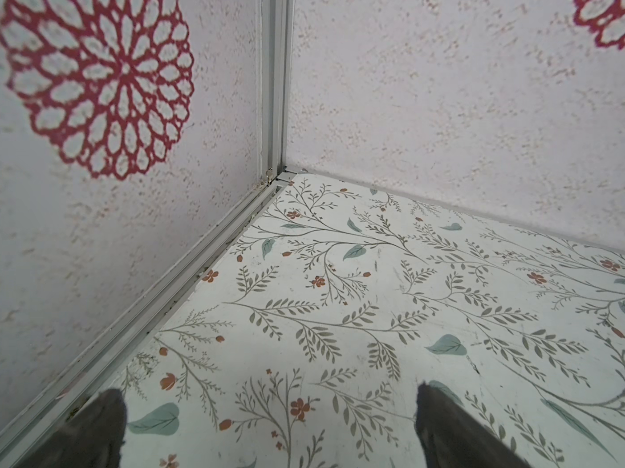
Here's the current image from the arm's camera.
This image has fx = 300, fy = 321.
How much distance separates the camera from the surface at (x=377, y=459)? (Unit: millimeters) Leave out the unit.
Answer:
192
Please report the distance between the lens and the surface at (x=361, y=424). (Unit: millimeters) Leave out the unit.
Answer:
205
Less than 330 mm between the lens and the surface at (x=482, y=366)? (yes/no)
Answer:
yes
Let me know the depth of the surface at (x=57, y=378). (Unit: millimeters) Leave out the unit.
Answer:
237
